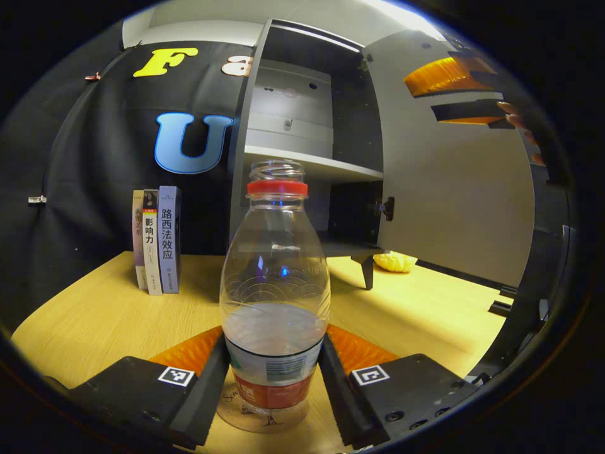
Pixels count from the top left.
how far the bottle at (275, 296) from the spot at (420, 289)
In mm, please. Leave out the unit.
621
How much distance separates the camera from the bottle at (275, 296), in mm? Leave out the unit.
92
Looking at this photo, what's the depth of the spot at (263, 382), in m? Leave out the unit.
0.090
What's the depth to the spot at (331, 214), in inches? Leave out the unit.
27.9
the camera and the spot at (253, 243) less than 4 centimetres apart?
No
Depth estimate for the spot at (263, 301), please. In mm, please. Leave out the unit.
91
